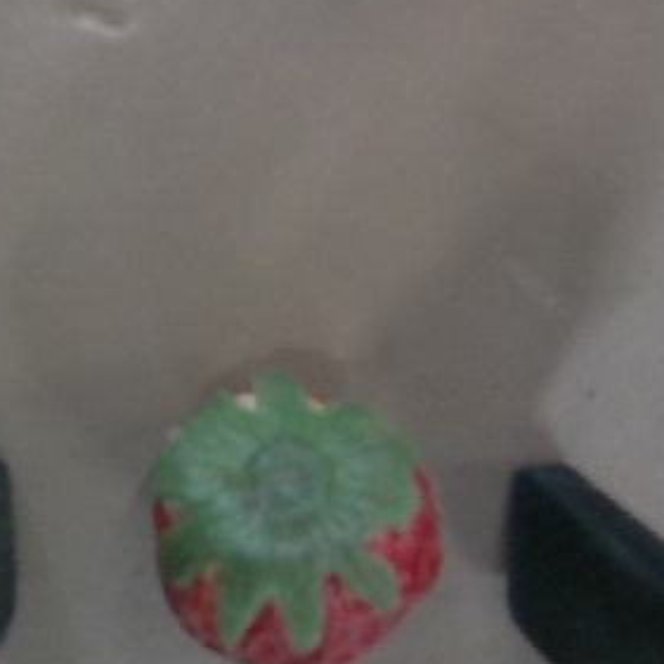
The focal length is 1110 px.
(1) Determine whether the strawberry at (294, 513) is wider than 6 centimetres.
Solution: no
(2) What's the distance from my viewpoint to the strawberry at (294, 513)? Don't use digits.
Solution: twelve centimetres
